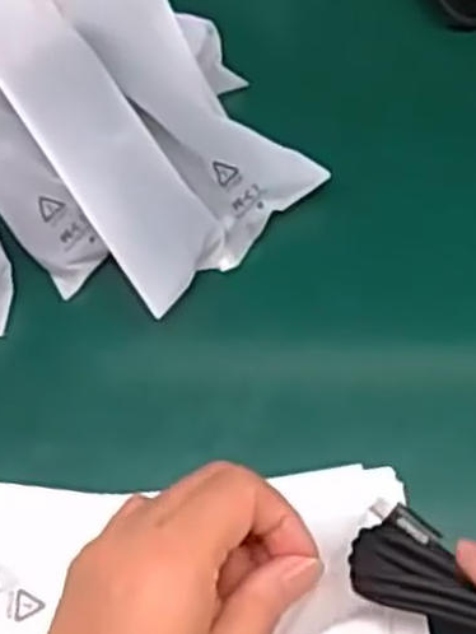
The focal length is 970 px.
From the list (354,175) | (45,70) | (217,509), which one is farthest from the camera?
(354,175)

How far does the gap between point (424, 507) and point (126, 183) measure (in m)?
0.18

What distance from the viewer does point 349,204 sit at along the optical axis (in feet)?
1.45

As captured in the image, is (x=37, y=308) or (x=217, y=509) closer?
(x=217, y=509)

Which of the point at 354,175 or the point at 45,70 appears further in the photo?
the point at 354,175

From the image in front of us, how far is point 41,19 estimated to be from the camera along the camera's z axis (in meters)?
0.41

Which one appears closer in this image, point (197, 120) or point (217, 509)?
point (217, 509)

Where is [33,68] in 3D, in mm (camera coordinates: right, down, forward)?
(-82, -100, 399)

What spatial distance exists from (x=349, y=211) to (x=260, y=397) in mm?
99

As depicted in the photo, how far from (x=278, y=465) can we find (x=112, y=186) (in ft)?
0.44

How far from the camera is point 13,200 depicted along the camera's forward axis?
42.4 centimetres

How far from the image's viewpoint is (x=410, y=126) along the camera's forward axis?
457mm

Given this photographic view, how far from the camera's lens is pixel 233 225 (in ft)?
1.38

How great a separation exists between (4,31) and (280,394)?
18.5cm

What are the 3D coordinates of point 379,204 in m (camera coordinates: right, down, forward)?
(0.065, -0.051, 0.443)

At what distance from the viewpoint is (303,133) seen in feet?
1.50

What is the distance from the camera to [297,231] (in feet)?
1.43

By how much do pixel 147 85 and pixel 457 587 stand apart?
24.0 centimetres

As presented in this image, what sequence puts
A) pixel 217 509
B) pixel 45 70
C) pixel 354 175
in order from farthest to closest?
1. pixel 354 175
2. pixel 45 70
3. pixel 217 509

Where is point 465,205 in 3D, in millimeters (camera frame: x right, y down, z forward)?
(104, -51, 440)

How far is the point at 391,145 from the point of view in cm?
45.3

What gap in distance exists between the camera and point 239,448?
0.39 metres

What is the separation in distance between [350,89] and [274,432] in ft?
0.57
